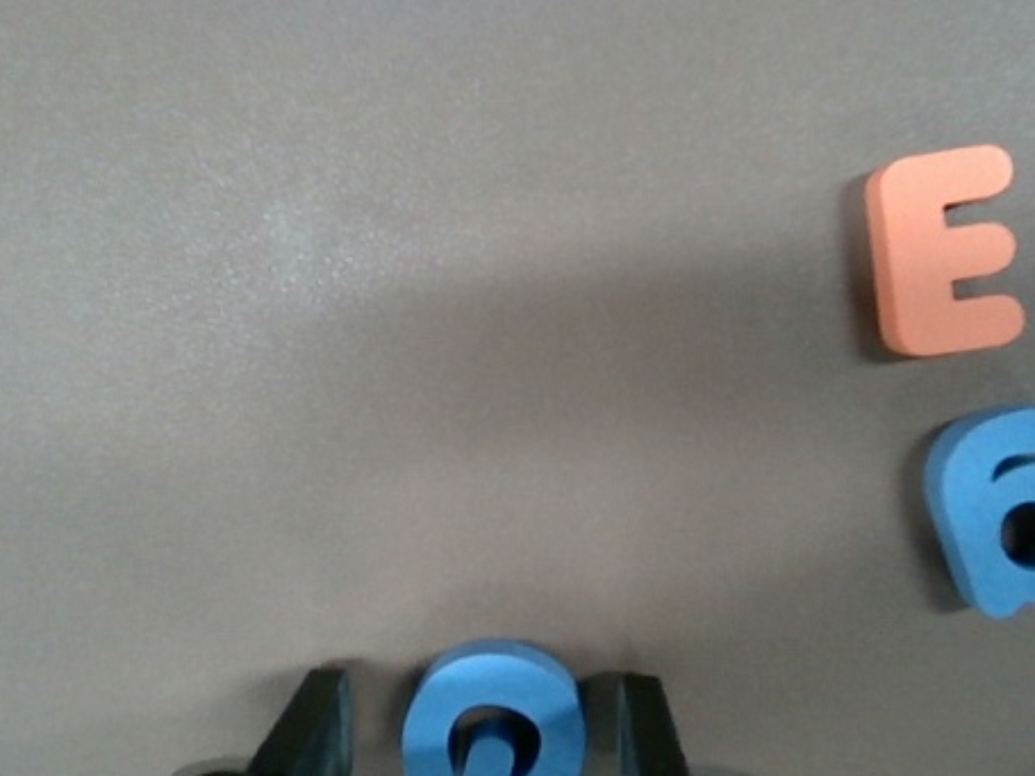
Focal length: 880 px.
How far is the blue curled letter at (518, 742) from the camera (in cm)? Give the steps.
Actual size ≈ 3.1 cm
Edge pixels: (416, 692), (579, 773)
Apparent size = √((579 − 416)² + (773 − 692)²) = 182 px
Depth = focal length × actual size ÷ apparent size = 880 × 3.1 ÷ 182 = 15.0 cm
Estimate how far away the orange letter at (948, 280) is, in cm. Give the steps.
Actual size ≈ 3.2 cm
Edge pixels: (935, 152), (956, 351)
Apparent size = √((956 − 935)² + (351 − 152)²) = 200 px
Depth = focal length × actual size ÷ apparent size = 880 × 3.2 ÷ 200 = 14.1 cm
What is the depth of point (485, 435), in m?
0.152
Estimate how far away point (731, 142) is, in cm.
14.5
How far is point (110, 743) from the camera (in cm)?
16.1
